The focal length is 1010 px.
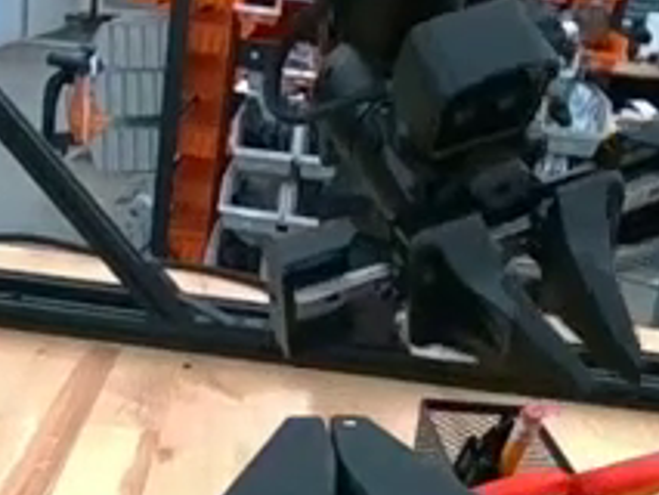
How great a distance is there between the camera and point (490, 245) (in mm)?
370

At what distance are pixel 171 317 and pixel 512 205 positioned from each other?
1.282 feet

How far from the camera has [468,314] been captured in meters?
0.372

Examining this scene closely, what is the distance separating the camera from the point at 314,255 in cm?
37.6

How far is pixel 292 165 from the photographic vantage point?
7.587 ft

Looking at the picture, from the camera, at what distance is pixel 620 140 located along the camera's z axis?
1.315ft

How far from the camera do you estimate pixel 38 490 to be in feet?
1.704

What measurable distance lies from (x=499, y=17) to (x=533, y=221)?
0.253ft

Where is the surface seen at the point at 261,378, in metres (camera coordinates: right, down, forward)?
(-0.049, 0.092, 0.696)

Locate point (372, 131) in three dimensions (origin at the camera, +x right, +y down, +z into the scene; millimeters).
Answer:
(16, -48, 422)

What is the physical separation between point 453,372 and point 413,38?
403 millimetres

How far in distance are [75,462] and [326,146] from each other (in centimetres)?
23.8

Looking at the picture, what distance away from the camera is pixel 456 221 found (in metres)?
0.371

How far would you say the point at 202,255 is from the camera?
2578 millimetres

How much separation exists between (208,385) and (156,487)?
137mm

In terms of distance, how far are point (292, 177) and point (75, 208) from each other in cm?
162.8

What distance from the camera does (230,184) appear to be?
2.412 m

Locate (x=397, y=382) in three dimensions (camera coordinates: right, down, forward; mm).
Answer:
(46, 97, 725)
